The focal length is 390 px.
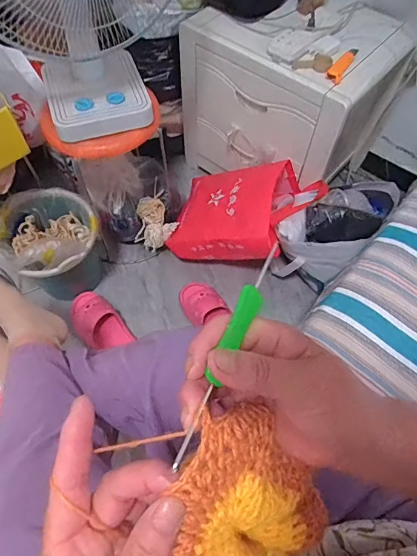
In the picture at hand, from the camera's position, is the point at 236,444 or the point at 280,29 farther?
the point at 280,29

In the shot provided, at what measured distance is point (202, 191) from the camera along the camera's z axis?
1.200 m

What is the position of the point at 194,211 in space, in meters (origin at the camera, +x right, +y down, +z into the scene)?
(-0.042, -0.197, 1.161)

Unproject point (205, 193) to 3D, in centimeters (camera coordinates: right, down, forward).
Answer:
(-0.8, -25.4, 117.5)

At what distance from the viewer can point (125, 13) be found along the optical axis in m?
1.129

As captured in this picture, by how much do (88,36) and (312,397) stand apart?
1025mm

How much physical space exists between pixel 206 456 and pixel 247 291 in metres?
0.094

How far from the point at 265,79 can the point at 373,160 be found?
2.104ft

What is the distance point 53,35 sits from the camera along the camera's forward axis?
3.003 feet

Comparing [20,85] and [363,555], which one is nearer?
[363,555]

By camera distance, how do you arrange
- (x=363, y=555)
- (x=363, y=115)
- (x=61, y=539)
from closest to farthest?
1. (x=61, y=539)
2. (x=363, y=555)
3. (x=363, y=115)

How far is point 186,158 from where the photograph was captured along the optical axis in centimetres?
143.9

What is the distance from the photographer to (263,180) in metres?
1.066

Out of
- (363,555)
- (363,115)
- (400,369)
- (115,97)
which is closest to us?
(363,555)

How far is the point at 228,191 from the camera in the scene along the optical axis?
110.3 cm

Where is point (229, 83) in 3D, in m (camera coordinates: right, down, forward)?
(0.058, -0.539, 1.084)

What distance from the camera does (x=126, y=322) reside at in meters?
1.112

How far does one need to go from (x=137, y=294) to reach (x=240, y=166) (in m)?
0.526

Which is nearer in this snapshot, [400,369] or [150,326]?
[400,369]

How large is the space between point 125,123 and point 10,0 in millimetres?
362

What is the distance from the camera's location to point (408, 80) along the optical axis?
1.208m

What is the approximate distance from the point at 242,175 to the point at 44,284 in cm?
65.1

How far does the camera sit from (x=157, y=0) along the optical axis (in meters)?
1.122
